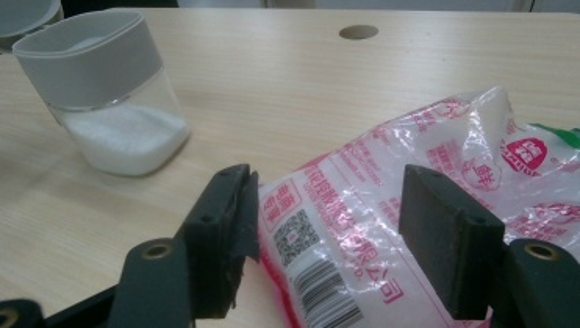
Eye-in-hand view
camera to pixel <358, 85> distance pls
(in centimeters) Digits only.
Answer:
33.2
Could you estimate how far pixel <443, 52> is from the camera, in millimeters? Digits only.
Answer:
360
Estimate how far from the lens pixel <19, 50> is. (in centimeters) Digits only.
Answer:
21.3
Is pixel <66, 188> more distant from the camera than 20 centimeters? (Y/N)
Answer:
Y
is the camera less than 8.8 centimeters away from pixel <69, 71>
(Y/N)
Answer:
N
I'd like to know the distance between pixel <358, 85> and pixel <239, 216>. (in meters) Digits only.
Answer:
0.274
